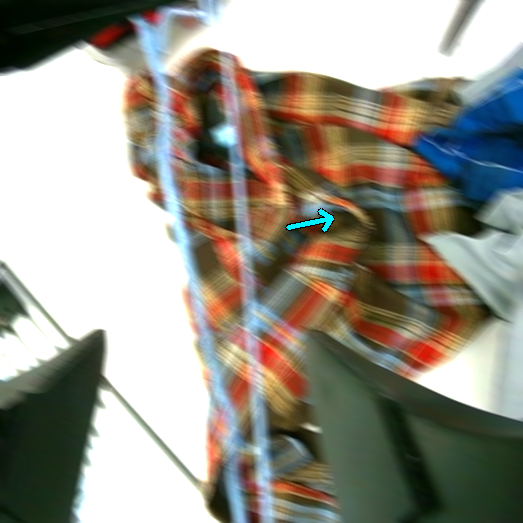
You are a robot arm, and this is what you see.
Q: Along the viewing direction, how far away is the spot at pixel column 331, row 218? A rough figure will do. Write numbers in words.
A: four hundred thirty-nine millimetres
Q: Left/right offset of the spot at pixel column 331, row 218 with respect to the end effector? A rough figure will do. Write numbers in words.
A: right by one hundred thirty-three millimetres
